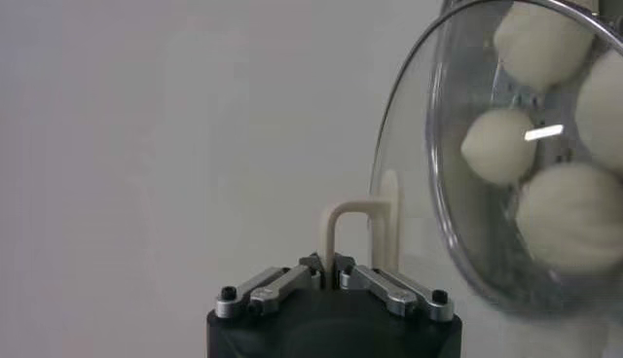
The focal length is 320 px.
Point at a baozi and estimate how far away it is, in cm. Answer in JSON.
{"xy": [498, 146], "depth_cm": 27.8}
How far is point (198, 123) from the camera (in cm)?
56.9
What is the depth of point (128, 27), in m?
0.581
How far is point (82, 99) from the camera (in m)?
0.570
